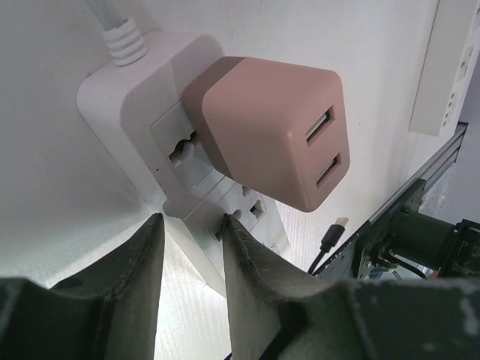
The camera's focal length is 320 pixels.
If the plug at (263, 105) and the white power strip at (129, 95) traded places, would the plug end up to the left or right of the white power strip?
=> left
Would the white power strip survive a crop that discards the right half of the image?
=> yes
